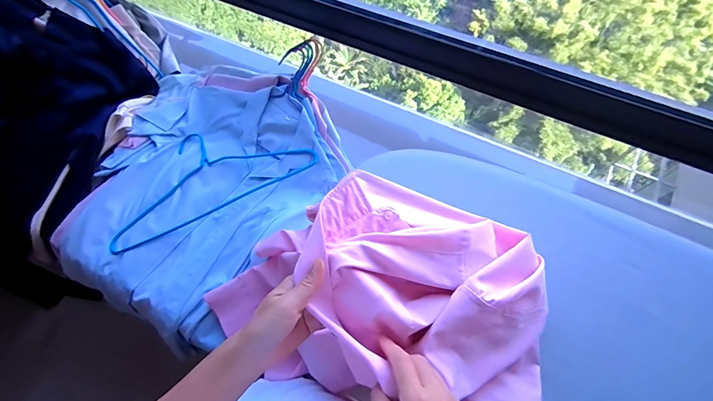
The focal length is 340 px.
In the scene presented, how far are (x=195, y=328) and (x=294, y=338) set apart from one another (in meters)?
0.32

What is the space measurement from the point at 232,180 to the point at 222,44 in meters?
0.45

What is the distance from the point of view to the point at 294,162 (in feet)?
2.24

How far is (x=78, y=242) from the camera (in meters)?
0.67

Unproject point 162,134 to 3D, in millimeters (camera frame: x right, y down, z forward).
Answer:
(-419, -142, 730)

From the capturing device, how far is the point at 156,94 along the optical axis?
31.43 inches

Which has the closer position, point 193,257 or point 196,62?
point 193,257

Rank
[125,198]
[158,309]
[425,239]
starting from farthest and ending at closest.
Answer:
1. [125,198]
2. [158,309]
3. [425,239]

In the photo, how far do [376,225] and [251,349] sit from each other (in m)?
0.19

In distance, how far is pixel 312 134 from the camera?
677mm

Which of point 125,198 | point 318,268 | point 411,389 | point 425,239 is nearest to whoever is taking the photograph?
point 411,389

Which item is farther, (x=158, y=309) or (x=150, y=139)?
(x=150, y=139)

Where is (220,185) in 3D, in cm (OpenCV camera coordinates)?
(-28.1, -3.0, 69.9)

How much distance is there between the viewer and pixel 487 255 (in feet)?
1.24

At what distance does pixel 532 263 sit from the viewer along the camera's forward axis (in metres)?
0.38

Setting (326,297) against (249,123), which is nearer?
(326,297)

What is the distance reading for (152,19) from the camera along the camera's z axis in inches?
32.83

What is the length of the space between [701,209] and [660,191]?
265 millimetres

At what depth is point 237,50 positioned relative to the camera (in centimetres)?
96.4

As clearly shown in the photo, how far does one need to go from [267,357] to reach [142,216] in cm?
49.4

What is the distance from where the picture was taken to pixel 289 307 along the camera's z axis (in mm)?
325

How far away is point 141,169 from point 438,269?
2.101 feet

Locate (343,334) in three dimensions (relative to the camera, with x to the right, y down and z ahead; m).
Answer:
(-0.013, 0.134, 0.339)
